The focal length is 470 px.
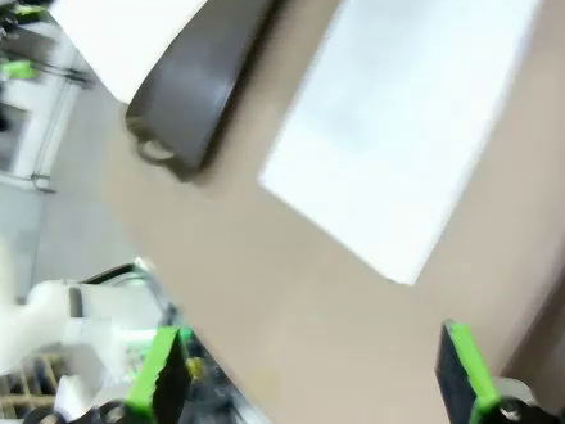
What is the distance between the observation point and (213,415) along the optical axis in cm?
71.8

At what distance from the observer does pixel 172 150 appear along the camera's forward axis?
0.67 m

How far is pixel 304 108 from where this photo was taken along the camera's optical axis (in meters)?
0.49

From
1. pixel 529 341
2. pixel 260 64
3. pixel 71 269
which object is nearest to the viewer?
pixel 529 341

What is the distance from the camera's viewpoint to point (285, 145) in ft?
1.66

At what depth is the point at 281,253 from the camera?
482 millimetres

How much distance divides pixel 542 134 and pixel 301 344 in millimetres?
292

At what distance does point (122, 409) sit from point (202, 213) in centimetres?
50.8

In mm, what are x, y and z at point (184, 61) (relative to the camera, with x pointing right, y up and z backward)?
(-158, 237, -698)

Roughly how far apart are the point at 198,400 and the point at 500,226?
0.60m

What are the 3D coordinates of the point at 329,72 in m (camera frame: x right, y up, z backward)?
(0.049, 0.148, -0.475)

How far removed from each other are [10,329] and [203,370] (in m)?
0.33

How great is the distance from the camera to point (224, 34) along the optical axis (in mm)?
631

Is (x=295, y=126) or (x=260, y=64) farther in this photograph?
(x=260, y=64)

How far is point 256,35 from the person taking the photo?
547 mm

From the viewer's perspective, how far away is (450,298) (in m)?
0.34

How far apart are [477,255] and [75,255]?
11.685ft

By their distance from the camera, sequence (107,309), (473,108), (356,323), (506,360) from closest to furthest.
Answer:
(506,360) < (473,108) < (356,323) < (107,309)

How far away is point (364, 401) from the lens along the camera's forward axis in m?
0.38

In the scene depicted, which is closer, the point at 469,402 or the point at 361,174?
the point at 469,402

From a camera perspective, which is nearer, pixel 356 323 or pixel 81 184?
pixel 356 323

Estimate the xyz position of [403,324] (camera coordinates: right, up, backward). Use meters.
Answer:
(0.099, -0.094, -0.367)

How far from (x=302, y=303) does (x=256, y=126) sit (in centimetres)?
22.1
